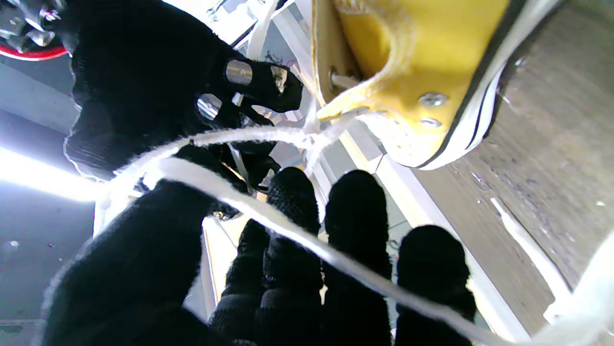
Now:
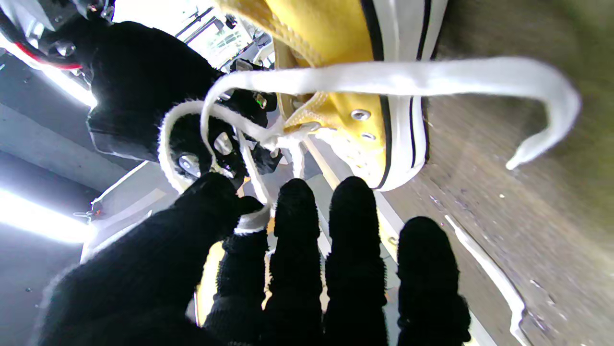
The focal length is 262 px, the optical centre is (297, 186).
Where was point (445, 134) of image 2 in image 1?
[529, 116]
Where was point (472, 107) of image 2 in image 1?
[604, 95]
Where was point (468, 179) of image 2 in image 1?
[547, 172]
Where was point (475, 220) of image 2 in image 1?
[536, 213]
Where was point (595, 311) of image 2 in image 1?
out of view
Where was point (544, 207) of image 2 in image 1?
out of view
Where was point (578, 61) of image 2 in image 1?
out of view
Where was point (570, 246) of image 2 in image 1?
out of view
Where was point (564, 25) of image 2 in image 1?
out of view
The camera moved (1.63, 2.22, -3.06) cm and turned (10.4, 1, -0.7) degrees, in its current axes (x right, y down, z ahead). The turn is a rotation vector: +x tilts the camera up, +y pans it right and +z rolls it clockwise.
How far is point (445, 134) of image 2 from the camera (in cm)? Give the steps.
Same point in image 1: (529, 116)
Lens distortion: small
Corrected for the turn = (529, 116) rotated by (-10.4, -1, 0.7) degrees = (515, 168)
Shift in x = 515 - 445 = 70 px
Pixels from centre = 515 - 297 = 218 px
Depth = (focal length × move right - pixels from centre × move ahead) / shift = (262 × 1.63 - 218 × (-3.06)) / 70 = (427.06 - (-667.08)) / 70 = 1094.14 / 70 = 15.6 cm
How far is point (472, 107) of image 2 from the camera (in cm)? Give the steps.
Same point in image 1: (604, 95)
Lens distortion: too large to triangulate
Depth ≈ 11.7 cm
